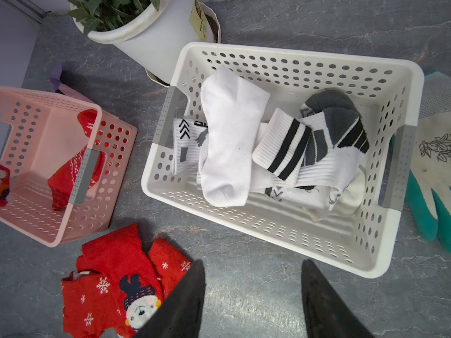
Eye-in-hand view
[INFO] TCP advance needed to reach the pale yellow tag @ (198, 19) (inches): 11
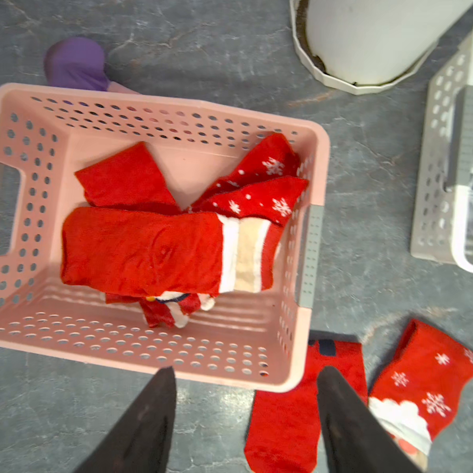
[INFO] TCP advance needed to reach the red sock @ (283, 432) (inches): 4
